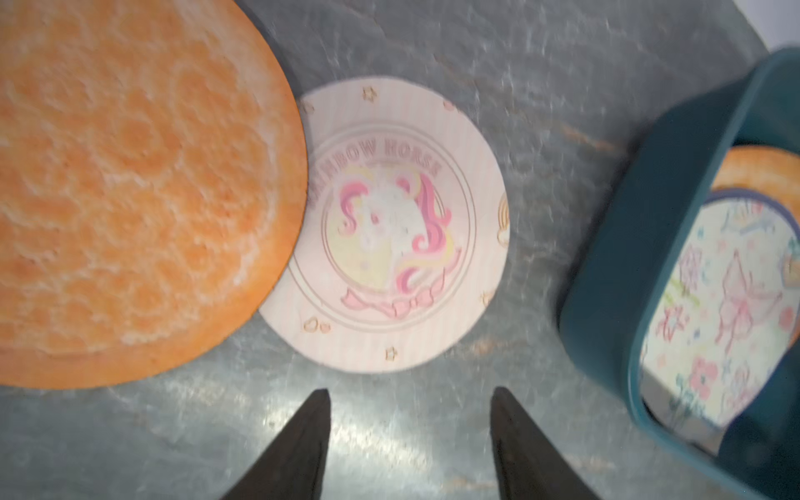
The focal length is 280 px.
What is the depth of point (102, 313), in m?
0.148
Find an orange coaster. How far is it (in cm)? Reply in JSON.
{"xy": [129, 195], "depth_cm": 14.7}
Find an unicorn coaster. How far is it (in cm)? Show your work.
Position in the image: (403, 225)
Opposite edges: (366, 372), (421, 86)
Size in the image = sqrt((421 - 366)^2 + (372 - 86)^2) = 291 px
True size: about 18.3 cm
Depth = focal length * true size / size in the image = 280 * 18.3 / 291 = 17.6 cm
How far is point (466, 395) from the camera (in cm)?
21.2
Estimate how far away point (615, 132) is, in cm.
23.0
